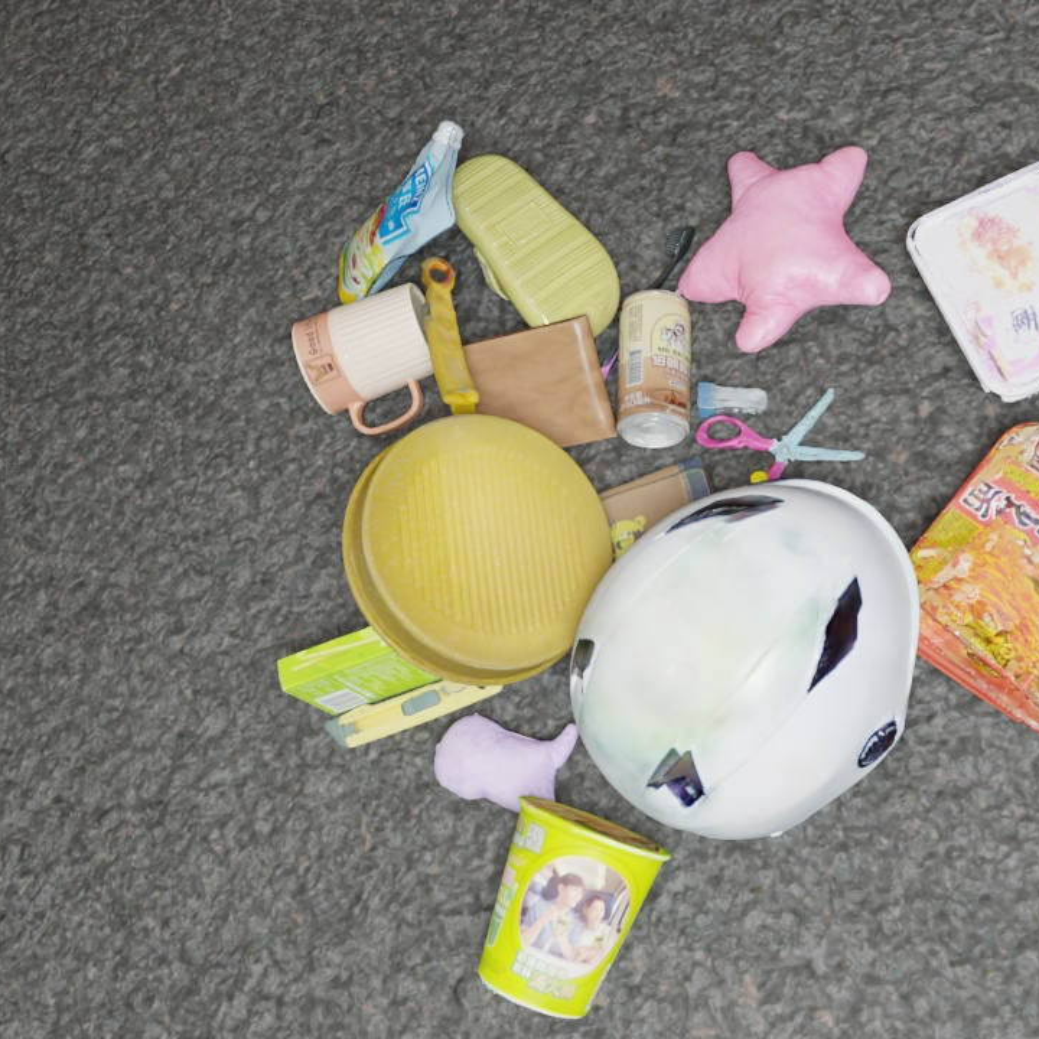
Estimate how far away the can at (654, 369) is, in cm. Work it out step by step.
Edges: (654, 289), (654, 449)
Real span ≈ 12.7 cm
Span in pixels = 449 - 289 = 160 px
Focal length ≈ 1320 px
Depth = focal length × real span / span in pixels = 1320 × 12.7 / 160 = 104.8 cm
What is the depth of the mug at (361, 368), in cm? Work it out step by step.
Edges: (293, 350), (425, 304)
Real span ≈ 11.9 cm
Span in pixels = √((425 - 293)² + (350 - 304)²) = 140 px
Depth = focal length × real span / span in pixels = 1320 × 11.9 / 140 = 112.2 cm
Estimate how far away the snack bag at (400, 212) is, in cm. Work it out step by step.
Edges: (463, 135), (338, 297)
Real span ≈ 17.2 cm
Span in pixels = √((463 - 338)² + (297 - 135)²) = 205 px
Depth = focal length × real span / span in pixels = 1320 × 17.2 / 205 = 110.8 cm
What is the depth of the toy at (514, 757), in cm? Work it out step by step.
Edges: (435, 748), (566, 761)
Real span ≈ 9.8 cm
Span in pixels = √((566 - 435)² + (761 - 748)²) = 132 px
Depth = focal length × real span / span in pixels = 1320 × 9.8 / 132 = 98.0 cm
